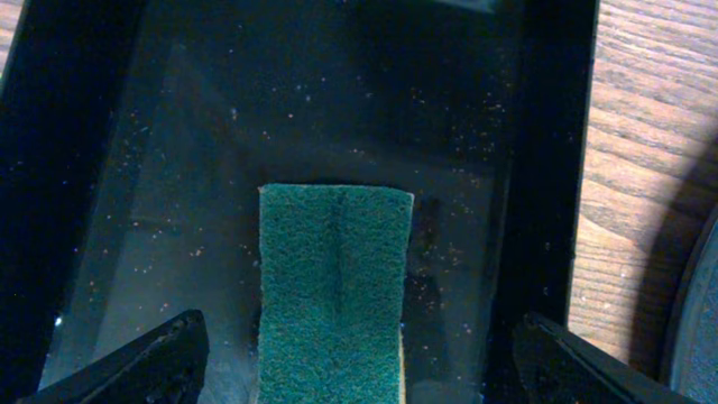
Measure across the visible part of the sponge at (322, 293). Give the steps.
Physical size ≈ 5.2 cm
Edge pixels: (263, 293), (402, 295)
Size in pixels = √((402 − 263)² + (295 − 293)²) = 139 px
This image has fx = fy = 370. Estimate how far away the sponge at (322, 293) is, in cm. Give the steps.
Distance from the camera = focal length × physical size ÷ size in pixels = 370 × 5.2 ÷ 139 = 13.8 cm
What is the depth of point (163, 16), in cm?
15.8
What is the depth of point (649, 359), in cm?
15.1
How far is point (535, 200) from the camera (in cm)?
13.6
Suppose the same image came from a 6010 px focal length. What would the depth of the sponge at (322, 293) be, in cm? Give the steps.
Distance from the camera = focal length × physical size ÷ size in pixels = 6010 × 5.2 ÷ 139 = 224.8 cm
